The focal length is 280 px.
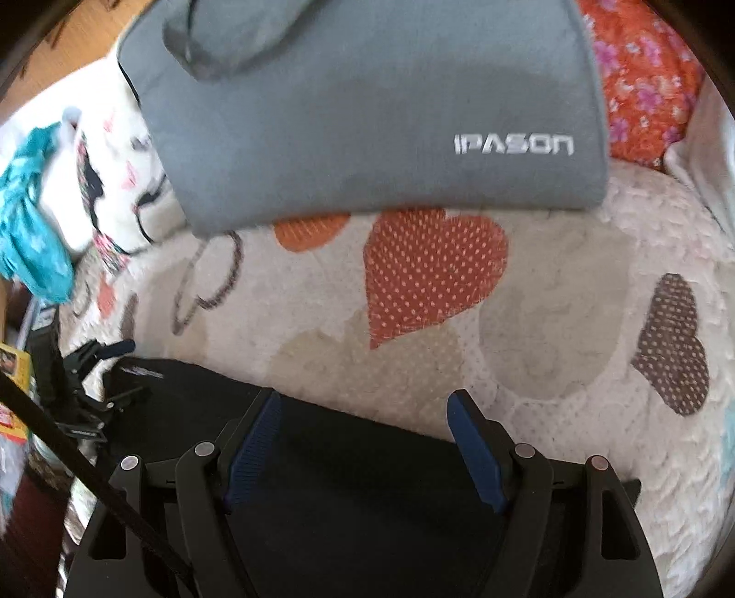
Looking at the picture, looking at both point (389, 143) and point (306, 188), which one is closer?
point (389, 143)

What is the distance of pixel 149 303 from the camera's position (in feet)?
0.927

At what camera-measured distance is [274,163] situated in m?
0.179

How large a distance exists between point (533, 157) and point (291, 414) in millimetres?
197

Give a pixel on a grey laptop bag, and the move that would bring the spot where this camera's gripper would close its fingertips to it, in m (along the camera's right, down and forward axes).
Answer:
(368, 115), offset (0.001, -0.156, 0.009)

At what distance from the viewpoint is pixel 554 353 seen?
0.369 ft

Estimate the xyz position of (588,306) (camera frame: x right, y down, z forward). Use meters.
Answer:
(0.115, -0.005, 0.111)

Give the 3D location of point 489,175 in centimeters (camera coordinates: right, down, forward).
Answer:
(7.1, -8.0, 13.5)

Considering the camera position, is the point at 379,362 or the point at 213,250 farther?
the point at 213,250

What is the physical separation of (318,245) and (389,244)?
0.173 ft

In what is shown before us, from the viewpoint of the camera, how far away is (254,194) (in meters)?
0.203

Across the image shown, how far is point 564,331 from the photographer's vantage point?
4.46 inches

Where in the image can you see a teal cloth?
[32,239]

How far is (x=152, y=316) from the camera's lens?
0.271 m

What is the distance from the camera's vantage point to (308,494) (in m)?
0.123

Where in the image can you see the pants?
(349, 497)

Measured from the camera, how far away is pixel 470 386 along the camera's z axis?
0.124 m

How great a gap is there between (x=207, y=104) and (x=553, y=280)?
0.273m

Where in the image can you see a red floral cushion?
(643,83)

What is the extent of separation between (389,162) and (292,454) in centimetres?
17.8

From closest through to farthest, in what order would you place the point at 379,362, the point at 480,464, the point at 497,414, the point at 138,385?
the point at 480,464, the point at 497,414, the point at 379,362, the point at 138,385
